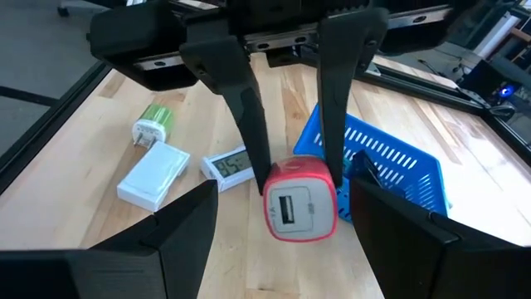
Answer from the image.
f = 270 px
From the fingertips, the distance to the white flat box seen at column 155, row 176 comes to 0.157 m.
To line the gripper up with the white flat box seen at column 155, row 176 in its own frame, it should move 0.103 m to the left and 0.048 m down.
